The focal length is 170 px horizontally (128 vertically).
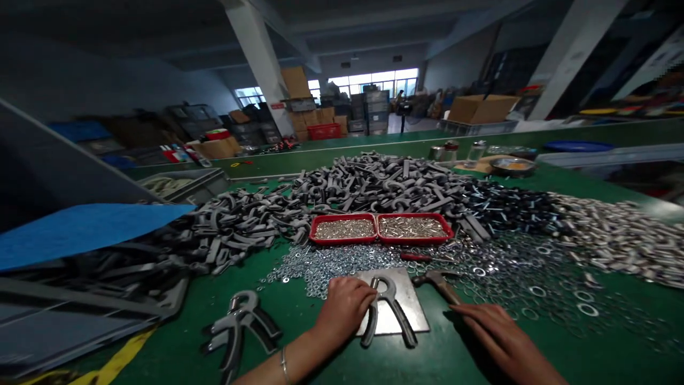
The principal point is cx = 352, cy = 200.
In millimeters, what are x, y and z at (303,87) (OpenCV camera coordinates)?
(-924, -2847, 3174)

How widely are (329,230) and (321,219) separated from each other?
5.7cm

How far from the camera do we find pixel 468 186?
0.63m

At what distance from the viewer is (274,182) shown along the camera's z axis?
101.6cm

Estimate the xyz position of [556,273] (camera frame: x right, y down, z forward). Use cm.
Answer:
(47.7, 23.3, 38.8)

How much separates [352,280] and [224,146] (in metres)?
1.91

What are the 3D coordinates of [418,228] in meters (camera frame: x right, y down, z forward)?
(0.196, 0.118, 0.495)

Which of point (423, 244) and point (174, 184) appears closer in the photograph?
point (423, 244)

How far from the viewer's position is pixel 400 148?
1.53 m

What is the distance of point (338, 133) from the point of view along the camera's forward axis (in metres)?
3.62

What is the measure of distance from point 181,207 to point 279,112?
438.0 cm

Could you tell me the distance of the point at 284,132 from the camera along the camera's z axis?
418.4 centimetres

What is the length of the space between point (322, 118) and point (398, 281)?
4.21 m

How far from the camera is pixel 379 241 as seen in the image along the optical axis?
501mm

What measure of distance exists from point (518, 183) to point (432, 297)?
77.5 centimetres

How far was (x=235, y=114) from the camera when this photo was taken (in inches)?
141.87

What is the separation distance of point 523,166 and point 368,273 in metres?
0.99

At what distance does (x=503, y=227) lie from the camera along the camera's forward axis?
0.50 meters

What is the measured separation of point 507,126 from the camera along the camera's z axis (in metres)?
1.45
